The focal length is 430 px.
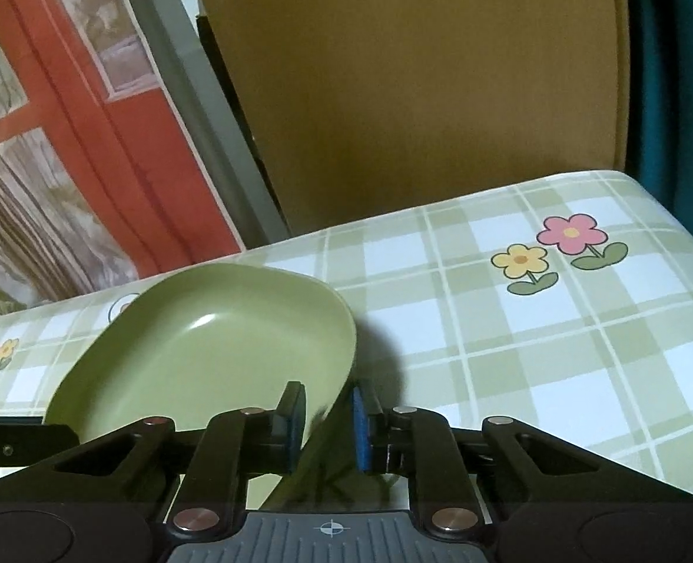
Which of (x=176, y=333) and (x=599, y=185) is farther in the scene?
(x=599, y=185)

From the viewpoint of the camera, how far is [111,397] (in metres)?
0.187

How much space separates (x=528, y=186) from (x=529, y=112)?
2.09 inches

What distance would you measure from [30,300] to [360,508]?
426 mm

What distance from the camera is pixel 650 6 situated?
0.193m

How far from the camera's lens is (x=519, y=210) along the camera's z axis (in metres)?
0.254

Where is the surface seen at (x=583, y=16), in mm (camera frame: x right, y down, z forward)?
(154, -168, 213)

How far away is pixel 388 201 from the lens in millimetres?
337

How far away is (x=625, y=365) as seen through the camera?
0.513ft

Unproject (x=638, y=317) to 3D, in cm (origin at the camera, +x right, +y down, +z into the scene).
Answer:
(13.6, 1.6, 17.1)

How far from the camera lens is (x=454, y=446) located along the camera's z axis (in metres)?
0.080

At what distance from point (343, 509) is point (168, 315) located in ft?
0.418

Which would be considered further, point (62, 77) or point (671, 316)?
point (62, 77)

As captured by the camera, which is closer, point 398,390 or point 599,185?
point 398,390

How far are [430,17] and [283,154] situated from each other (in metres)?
0.143

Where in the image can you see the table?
[582,377]

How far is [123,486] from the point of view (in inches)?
2.31

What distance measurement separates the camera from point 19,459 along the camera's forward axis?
0.430ft
